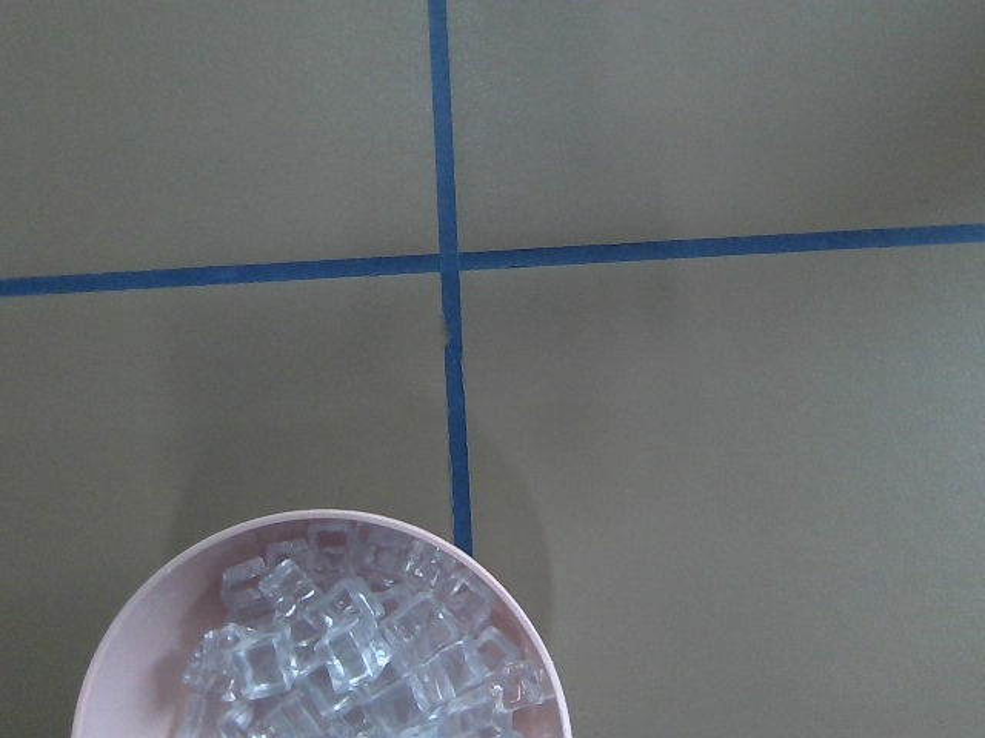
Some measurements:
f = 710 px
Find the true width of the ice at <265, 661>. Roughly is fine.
3 cm
